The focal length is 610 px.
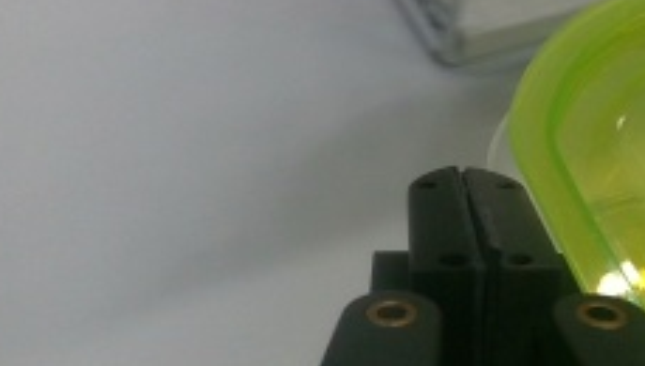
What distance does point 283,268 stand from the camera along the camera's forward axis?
16.0 cm

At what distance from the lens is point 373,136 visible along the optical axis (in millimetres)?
182

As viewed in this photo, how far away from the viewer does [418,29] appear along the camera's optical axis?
0.672ft

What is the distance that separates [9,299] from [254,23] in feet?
0.36

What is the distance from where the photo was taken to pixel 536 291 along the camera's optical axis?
0.258 feet

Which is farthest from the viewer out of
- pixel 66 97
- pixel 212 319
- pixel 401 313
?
pixel 66 97

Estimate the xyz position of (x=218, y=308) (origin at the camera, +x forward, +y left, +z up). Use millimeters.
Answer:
(155, 25, -31)

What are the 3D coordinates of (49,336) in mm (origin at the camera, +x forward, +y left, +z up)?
(156, 65, -37)

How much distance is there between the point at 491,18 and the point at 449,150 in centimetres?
4.5

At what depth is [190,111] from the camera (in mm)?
192

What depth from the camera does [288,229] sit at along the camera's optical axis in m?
0.17

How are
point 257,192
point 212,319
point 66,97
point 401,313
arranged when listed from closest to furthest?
point 401,313 → point 212,319 → point 257,192 → point 66,97

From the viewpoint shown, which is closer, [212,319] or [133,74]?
[212,319]

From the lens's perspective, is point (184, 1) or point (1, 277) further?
point (184, 1)

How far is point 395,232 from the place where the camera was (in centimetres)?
16.4

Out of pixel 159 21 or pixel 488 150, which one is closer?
pixel 488 150

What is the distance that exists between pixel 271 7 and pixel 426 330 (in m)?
0.17

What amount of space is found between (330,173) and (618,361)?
0.12m

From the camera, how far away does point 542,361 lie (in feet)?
0.24

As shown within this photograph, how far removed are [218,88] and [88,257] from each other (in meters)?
0.06

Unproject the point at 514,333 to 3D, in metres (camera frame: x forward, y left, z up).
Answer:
(0.079, -0.026, -0.020)

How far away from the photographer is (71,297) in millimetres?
161
